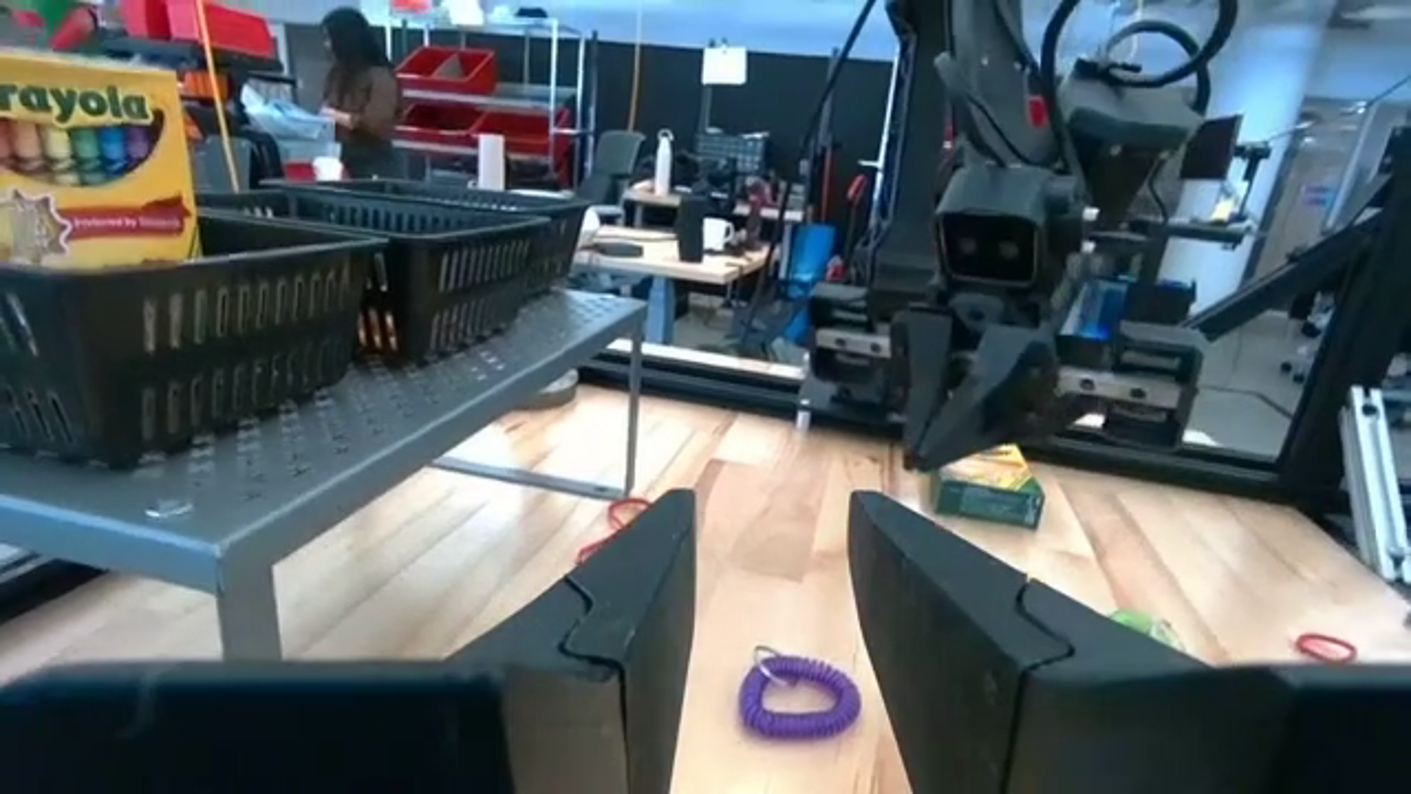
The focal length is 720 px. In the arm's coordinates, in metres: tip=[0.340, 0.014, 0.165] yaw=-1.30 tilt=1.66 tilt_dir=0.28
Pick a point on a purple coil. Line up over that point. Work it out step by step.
Purple coil: pixel (801, 726)
Going straight down, the gripper lands: below the image
Error right in the image ≈ 0.042 m
Error up in the image ≈ 0.155 m
Image right, in the arm's axes = (cos(yaw), sin(yaw)) = (cos(-1.30), sin(-1.30)) = (0.267, -0.964)
Image up, in the arm's axes = (-sin(yaw), cos(yaw)) = (0.964, 0.267)
Move = error right × image right + error up × image up = 0.042 × (0.267, -0.964) + 0.155 × (0.964, 0.267) = (0.161, 0.001) m
New position = tip + move = (0.340, 0.014) + (0.161, 0.001) = (0.501, 0.015) m
Length of the move = √(0.161² + 0.001²) = 0.161 m
Lined up before the move (within 0.02 m)? 0.161 ≥ 0.02, so no
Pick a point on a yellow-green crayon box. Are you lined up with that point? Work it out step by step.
Yellow-green crayon box: pixel (95, 162)
Going straight down, the gripper lands: below the image
Error right in the image ≈ -0.200 m
Error up in the image ≈ 0.123 m
Image right, in the arm's axes = (cos(yaw), sin(yaw)) = (cos(-1.30), sin(-1.30)) = (0.267, -0.964)
Image up, in the arm's axes = (-sin(yaw), cos(yaw)) = (0.964, 0.267)
Move = error right × image right + error up × image up = -0.200 × (0.267, -0.964) + 0.123 × (0.964, 0.267) = (0.065, 0.226) m
New position = tip + move = (0.340, 0.014) + (0.065, 0.226) = (0.405, 0.240) m
Length of the move = √(0.065² + 0.226²) = 0.235 m
Lined up (within 0.02 m)? 0.235 ≥ 0.02, so no
